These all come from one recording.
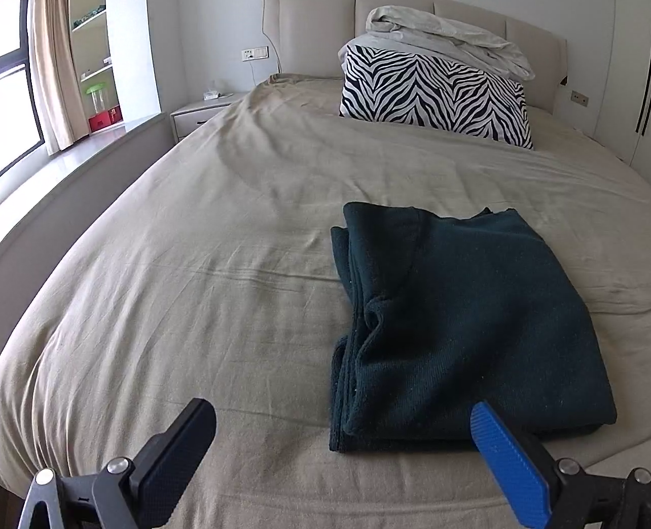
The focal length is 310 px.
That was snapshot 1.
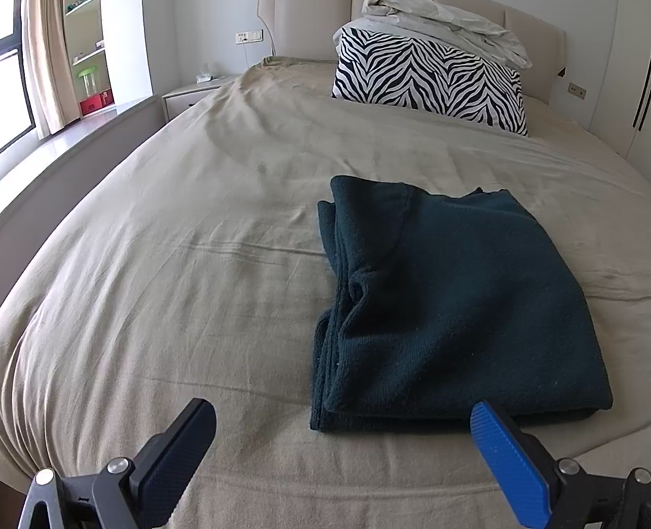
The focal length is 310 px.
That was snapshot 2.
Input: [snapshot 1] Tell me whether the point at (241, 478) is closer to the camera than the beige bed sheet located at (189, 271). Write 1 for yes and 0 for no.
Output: 1
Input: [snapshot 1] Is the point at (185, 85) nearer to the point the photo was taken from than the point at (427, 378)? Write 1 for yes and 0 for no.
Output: 0
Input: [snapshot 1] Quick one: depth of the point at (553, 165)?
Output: 25 inches
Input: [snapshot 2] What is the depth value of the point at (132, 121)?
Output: 51 inches
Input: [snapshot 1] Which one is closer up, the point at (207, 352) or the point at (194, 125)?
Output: the point at (207, 352)
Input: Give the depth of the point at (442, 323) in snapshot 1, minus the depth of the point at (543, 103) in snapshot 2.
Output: -43 inches
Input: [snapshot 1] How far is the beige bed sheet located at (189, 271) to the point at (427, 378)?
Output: 10 inches
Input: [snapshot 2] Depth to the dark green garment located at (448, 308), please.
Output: 9 inches
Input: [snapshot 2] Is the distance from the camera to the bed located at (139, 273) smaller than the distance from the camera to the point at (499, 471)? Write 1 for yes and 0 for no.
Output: 0
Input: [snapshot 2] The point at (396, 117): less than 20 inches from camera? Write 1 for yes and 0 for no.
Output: 0
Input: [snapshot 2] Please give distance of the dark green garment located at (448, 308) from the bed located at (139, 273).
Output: 11 inches
